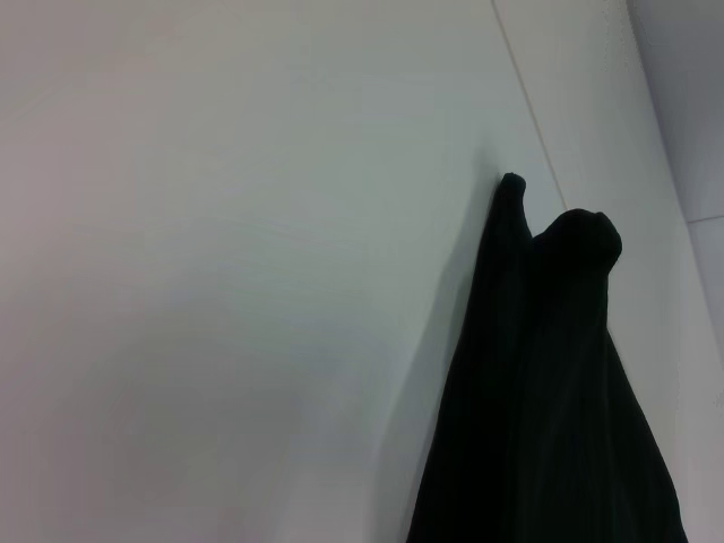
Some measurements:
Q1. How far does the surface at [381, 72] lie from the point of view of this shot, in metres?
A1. 0.242 m.

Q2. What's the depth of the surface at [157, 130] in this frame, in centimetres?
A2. 14.4 cm.

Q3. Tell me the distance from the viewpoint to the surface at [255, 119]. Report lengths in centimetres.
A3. 17.4 cm.

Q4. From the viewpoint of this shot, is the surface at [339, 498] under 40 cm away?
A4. Yes.

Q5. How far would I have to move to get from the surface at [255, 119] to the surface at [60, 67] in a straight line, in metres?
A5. 0.056 m.

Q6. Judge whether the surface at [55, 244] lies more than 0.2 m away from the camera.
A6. No.

